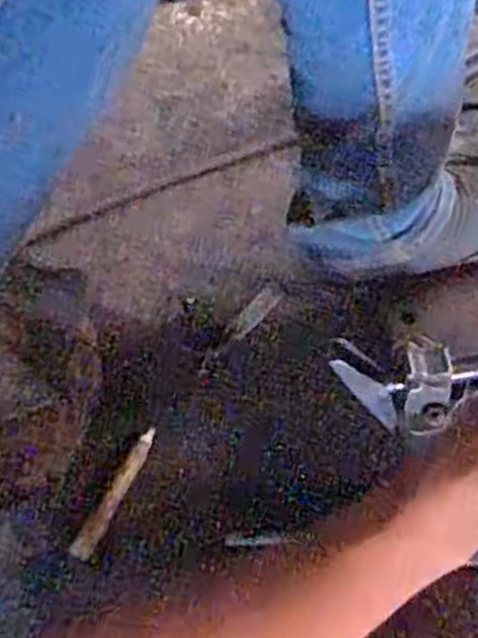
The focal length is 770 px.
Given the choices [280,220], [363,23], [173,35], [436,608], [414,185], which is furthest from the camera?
[173,35]

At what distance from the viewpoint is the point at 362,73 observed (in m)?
0.42

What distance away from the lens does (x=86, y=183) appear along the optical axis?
78.1 cm

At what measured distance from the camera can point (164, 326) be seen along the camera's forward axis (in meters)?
0.72

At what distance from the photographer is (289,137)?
2.540 feet

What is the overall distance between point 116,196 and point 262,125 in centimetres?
16.2

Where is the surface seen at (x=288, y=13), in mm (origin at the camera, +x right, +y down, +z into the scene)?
(28, -168, 426)

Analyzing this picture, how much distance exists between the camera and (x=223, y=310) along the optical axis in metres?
0.72

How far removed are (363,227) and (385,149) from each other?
0.08 metres

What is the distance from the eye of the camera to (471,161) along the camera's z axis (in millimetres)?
599

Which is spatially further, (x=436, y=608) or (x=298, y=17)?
(x=436, y=608)

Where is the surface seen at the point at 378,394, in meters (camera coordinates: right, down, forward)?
(0.103, 0.055, 0.557)

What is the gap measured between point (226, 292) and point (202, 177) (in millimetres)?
126

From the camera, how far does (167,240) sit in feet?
2.49

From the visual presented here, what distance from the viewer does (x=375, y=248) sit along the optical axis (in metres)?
0.56

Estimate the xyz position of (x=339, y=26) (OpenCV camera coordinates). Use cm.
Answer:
(5.4, -15.5, 40.6)

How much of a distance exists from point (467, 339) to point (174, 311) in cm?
27.2

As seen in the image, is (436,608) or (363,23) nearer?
(363,23)

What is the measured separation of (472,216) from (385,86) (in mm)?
185

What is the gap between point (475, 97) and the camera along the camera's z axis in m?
0.76

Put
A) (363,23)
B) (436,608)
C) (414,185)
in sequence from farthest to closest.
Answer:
(436,608) → (414,185) → (363,23)

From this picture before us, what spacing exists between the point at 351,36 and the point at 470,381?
0.934 ft
